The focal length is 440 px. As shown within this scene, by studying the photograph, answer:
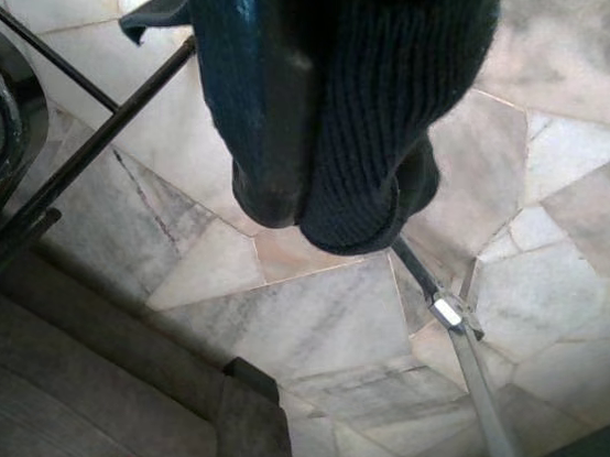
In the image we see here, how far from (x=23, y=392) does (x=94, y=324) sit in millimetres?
192

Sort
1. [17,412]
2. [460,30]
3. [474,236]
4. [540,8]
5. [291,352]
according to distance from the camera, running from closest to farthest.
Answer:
[460,30], [17,412], [540,8], [474,236], [291,352]

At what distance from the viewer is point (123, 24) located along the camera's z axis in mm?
182

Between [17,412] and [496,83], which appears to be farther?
[496,83]

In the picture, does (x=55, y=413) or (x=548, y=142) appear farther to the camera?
(x=548, y=142)

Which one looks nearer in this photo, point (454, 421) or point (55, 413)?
point (55, 413)

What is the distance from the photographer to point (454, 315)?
0.494m

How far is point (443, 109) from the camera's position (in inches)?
3.22

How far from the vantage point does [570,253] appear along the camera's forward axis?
83.8 centimetres

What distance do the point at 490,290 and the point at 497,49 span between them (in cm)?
45.0

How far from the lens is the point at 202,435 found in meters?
0.715

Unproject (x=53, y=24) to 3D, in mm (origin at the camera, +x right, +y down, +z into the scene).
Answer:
(-369, -299, 648)

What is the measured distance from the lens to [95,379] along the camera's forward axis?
63.0 centimetres

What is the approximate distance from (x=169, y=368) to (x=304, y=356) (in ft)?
1.018

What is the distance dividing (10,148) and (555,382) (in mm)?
1131

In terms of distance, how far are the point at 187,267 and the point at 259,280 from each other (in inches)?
5.54

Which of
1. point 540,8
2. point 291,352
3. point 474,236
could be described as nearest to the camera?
point 540,8

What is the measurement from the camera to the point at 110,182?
2.518 feet

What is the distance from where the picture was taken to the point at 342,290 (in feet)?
2.880

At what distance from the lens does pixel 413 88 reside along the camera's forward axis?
0.077 m

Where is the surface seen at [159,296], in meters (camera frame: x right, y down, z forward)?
(-0.296, 0.138, 0.884)

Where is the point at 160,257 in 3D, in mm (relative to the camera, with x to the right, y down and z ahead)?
(-277, 55, 836)

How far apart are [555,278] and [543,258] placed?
59 millimetres
